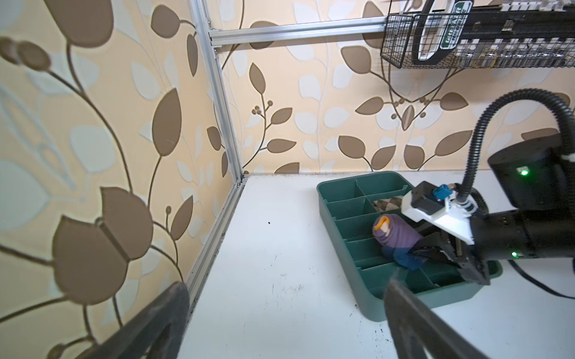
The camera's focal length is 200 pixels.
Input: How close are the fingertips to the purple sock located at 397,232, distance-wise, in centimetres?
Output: Looks like 30.1 centimetres.
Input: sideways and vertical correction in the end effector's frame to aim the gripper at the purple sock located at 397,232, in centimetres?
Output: Move the gripper 18.5 centimetres to the right and 13.4 centimetres down.
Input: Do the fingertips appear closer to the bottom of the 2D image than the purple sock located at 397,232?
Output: Yes.
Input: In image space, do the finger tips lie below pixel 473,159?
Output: Yes.
